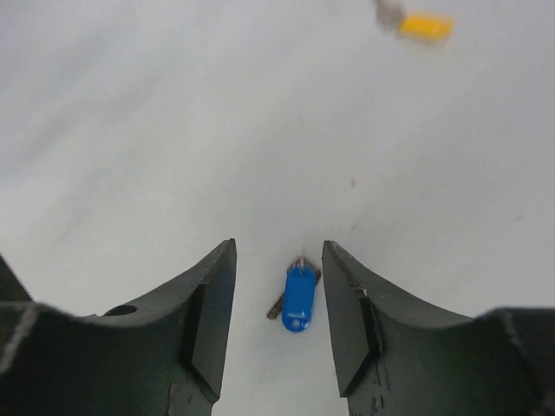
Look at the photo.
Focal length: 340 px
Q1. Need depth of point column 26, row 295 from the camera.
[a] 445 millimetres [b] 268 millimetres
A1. [b] 268 millimetres

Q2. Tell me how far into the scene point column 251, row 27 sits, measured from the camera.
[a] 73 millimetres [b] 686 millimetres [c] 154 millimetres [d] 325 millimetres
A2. [d] 325 millimetres

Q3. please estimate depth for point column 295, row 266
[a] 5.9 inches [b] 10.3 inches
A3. [b] 10.3 inches

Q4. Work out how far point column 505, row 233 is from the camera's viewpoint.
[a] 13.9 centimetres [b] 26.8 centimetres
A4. [b] 26.8 centimetres

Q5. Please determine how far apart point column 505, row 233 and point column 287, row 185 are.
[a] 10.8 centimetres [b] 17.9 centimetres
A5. [b] 17.9 centimetres

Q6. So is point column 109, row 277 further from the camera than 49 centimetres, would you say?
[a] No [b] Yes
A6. [a] No

